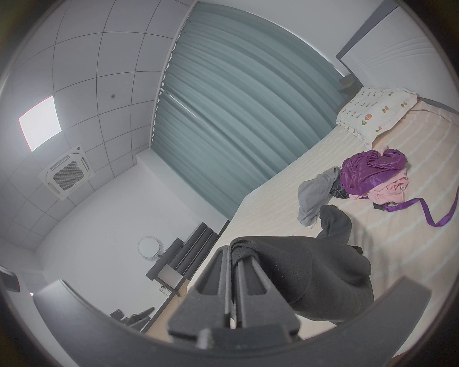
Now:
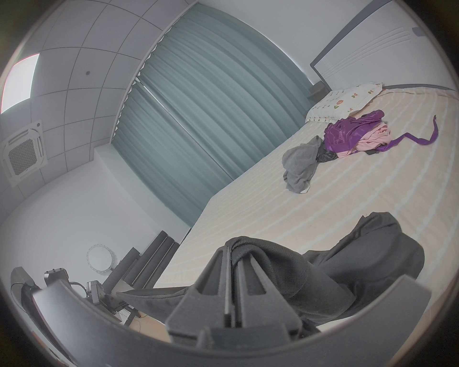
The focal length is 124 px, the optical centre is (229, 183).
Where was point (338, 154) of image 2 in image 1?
[350, 195]
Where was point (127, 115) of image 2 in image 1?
[160, 123]
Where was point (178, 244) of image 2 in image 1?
[216, 235]
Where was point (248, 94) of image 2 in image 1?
[273, 94]
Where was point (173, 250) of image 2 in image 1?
[213, 239]
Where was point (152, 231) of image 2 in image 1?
[193, 222]
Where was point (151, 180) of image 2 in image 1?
[191, 178]
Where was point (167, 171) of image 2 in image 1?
[204, 170]
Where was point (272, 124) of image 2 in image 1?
[302, 123]
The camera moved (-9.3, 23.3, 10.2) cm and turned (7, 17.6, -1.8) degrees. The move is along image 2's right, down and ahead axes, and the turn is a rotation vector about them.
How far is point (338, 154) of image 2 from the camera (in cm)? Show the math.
In image 1: (350, 195)
Lens distortion: too large to triangulate
Depth ≈ 39.2 cm
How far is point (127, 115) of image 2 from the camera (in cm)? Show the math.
In image 1: (160, 123)
Lens distortion: too large to triangulate
Depth ≈ 179.6 cm
